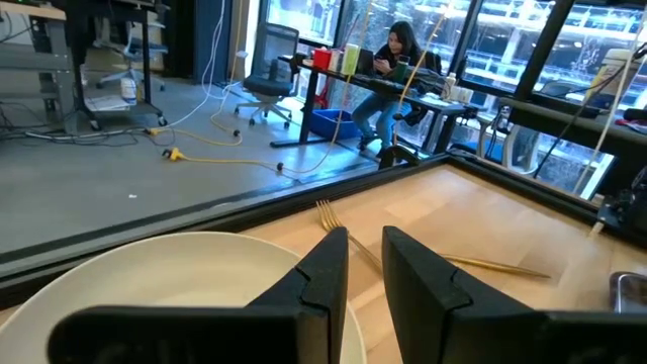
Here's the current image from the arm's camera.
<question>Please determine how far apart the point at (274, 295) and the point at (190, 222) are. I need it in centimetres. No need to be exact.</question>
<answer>31 cm</answer>
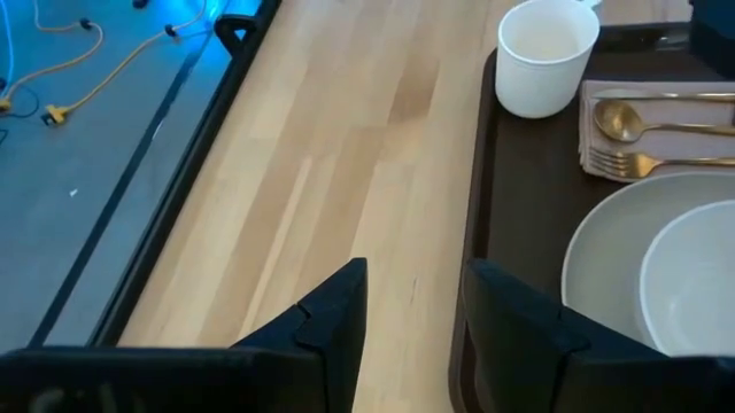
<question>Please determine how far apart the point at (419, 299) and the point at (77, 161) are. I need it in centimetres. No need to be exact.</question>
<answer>230 cm</answer>
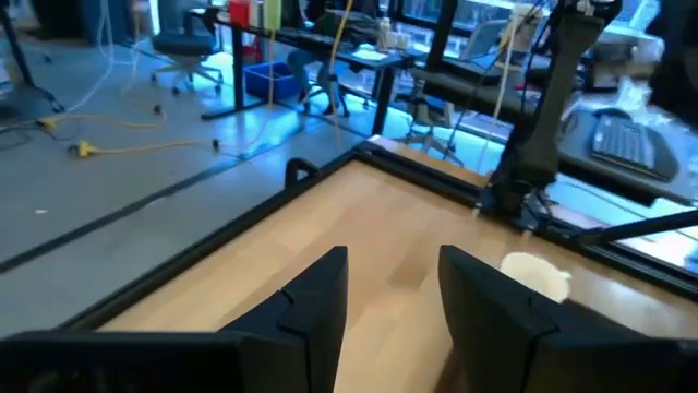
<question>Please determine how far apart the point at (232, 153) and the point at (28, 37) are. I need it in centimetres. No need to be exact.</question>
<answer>334 cm</answer>
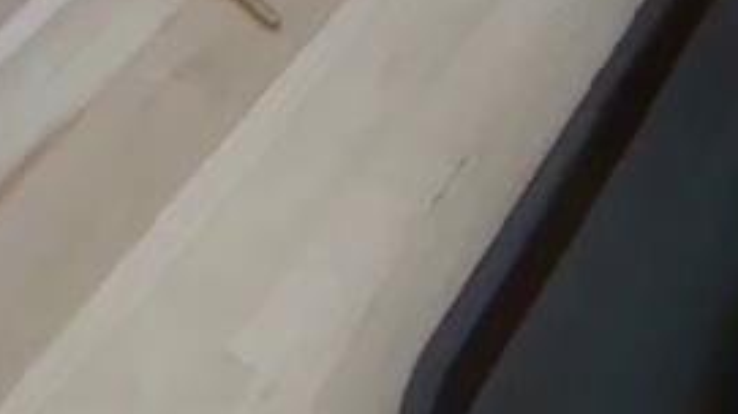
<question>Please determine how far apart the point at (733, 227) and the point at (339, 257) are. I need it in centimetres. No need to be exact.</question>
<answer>14 cm</answer>
